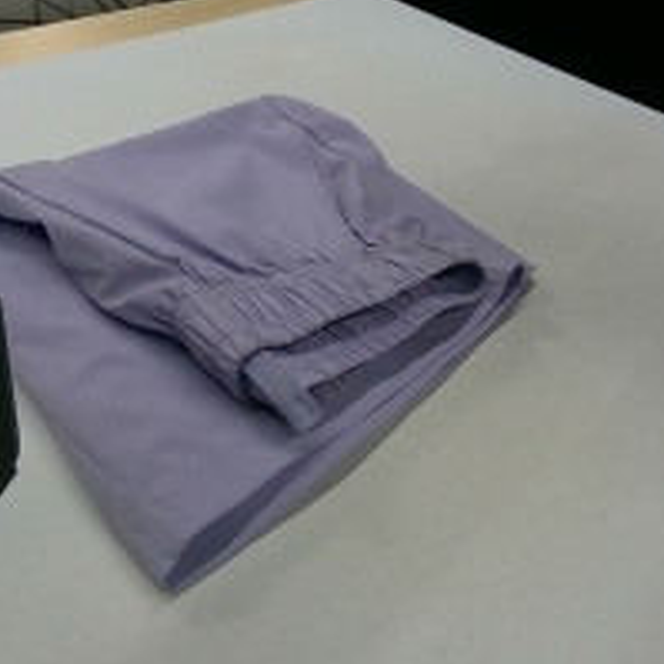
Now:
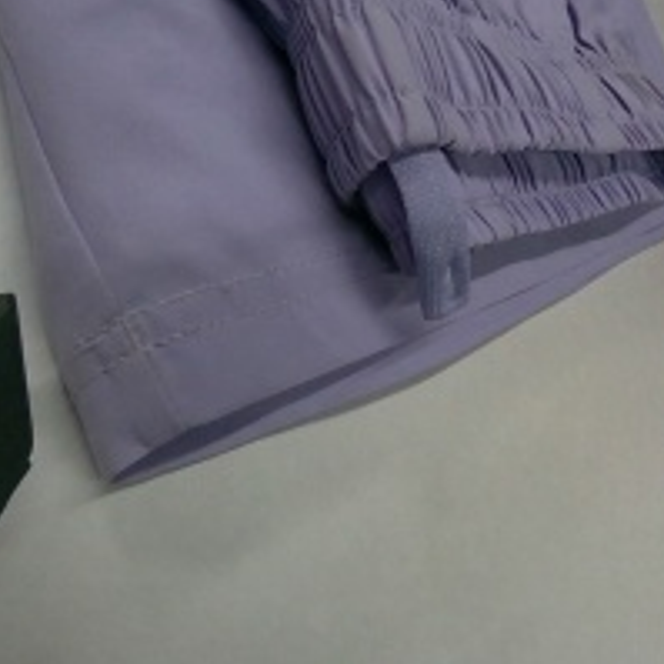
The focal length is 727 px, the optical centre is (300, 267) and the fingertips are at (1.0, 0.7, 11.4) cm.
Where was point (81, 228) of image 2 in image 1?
[107, 474]
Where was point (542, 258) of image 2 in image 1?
[403, 371]
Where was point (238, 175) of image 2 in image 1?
[178, 415]
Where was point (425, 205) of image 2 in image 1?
[267, 378]
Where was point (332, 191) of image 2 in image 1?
[236, 399]
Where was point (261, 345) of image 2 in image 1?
[217, 486]
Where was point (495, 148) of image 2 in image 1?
[305, 332]
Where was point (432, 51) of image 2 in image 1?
[246, 306]
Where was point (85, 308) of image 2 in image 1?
[122, 508]
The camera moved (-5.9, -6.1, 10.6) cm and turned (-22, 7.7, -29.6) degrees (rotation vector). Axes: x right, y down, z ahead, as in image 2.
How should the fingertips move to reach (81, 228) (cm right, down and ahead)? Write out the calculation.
Match in image 1: (107, 474)
Lens distortion: small
With the camera's turn undone = (107, 474) rotated by (22, -7.7, 29.6) degrees = (-6, 51)
Disparity in y = 51 − 228 = -177 px
Pixels from centre = 51 − 267 = -216 px
Depth = (focal length × move down − pixels from centre × move ahead) ÷ disparity = (727 × (-6.1) − (-216) × 10.6) ÷ (-177) = (-4434.7 − (-2289.6)) ÷ (-177) = -2145.1 ÷ (-177) = 12.1 cm
Right of the camera = (x − centre x) × depth ÷ focal length = (81 − 300) × 12.1 ÷ 727 = -3.6 cm
Down from the camera = (y − centre y) × depth ÷ focal length = (228 − 267) × 12.1 ÷ 727 = -0.6 cm
From the fingertips = (right, down, depth) − fingertips = (-3.6, -0.6, 12.1) − (1.0, 0.7, 11.4) = (-4.6, -1.3, 0.7) cm
Between the fingers? maybe
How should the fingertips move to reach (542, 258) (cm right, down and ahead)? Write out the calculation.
Match in image 1: (403, 371)
Lens distortion: small
With the camera's turn undone = (403, 371) rotated by (22, -7.7, 29.6) degrees = (315, 113)
Disparity in x = 315 − 542 = -227 px
Pixels from centre = 315 − 300 = 15 px
Depth = (focal length × move right − pixels from centre × move ahead) ÷ disparity = (727 × (-5.9) − 15 × 10.6) ÷ (-227) = (-4289.3 − 159) ÷ (-227) = -4448.3 ÷ (-227) = 19.6 cm
Right of the camera = (x − centre x) × depth ÷ focal length = (542 − 300) × 19.6 ÷ 727 = 6.5 cm
Down from the camera = (y − centre y) × depth ÷ focal length = (258 − 267) × 19.6 ÷ 727 = -0.2 cm
From the fingertips = (right, down, depth) − fingertips = (6.5, -0.2, 19.6) − (1.0, 0.7, 11.4) = (5.5, -0.9, 8.2) cm
Between the fingers? no
